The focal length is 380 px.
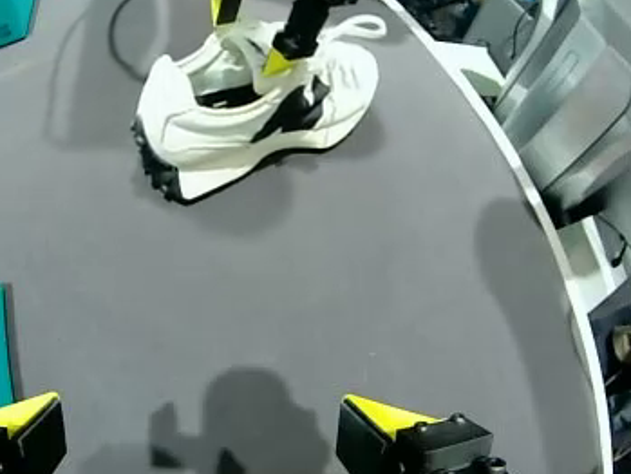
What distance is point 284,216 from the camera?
0.355m

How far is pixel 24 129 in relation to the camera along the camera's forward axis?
32.5cm

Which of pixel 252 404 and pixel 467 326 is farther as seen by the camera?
pixel 467 326

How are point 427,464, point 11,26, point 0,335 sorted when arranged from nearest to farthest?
point 427,464
point 0,335
point 11,26

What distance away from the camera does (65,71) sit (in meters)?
0.374

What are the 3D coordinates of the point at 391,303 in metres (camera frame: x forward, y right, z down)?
(0.345, 0.071, 0.059)

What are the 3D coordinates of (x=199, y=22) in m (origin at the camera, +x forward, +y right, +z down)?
(0.461, -0.144, -0.305)

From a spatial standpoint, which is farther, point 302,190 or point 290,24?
point 302,190

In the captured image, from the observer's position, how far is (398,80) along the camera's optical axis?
1.631 feet

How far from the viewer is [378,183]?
1.318 feet

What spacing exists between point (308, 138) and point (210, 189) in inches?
4.21

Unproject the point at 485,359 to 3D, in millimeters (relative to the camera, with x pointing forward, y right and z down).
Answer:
(349, 179, 116)

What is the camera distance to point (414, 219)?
39.4cm

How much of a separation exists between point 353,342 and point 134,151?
278 millimetres

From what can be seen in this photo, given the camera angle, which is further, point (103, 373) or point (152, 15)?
point (152, 15)

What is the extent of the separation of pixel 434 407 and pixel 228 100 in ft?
1.112

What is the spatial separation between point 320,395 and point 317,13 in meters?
0.280

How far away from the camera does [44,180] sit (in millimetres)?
307

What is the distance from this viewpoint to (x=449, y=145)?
463 mm

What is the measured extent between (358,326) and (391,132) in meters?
0.237

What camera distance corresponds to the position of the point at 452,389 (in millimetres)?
326

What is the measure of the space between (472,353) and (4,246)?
464mm

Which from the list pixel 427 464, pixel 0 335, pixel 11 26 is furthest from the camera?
pixel 11 26
